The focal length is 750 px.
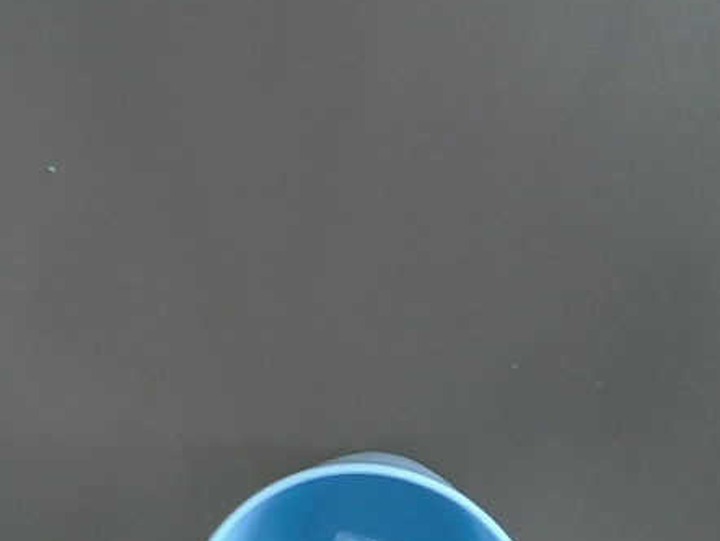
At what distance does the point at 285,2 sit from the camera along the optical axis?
0.25 metres

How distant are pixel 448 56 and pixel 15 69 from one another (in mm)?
146

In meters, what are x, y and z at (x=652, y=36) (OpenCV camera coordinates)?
(0.089, -0.071, 0.240)

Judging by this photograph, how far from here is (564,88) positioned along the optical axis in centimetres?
24.1

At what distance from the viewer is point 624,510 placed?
229 mm

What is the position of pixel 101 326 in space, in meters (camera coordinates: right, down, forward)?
(-0.086, 0.019, 0.244)

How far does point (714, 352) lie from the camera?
0.758ft

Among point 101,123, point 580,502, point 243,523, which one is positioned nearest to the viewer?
point 243,523

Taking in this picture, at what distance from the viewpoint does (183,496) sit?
0.780 ft

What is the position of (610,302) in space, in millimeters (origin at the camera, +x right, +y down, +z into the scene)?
(75, 10, 234)

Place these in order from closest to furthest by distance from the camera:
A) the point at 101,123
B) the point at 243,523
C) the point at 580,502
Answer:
1. the point at 243,523
2. the point at 580,502
3. the point at 101,123

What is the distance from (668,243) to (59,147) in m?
0.20

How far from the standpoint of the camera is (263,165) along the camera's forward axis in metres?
0.24

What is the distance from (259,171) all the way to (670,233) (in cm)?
12.8

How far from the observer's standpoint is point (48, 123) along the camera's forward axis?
0.824ft

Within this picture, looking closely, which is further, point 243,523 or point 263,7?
point 263,7

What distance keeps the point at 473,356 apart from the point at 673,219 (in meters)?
0.07

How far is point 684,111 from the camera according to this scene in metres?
0.24

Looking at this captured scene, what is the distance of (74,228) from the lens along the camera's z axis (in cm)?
24.8

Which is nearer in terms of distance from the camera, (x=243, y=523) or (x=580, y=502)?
(x=243, y=523)

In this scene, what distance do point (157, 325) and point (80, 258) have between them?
0.115 feet

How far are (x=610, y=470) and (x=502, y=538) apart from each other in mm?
93
